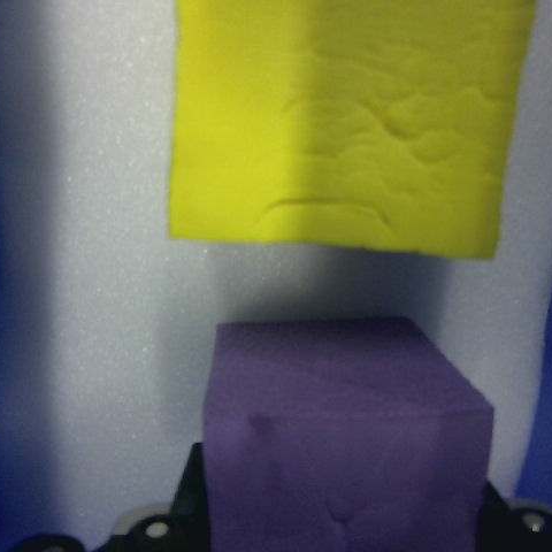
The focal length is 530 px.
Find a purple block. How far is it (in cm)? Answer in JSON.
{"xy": [345, 426], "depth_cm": 10.7}
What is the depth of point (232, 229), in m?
0.093
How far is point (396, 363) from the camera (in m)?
0.130
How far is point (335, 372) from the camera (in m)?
0.126
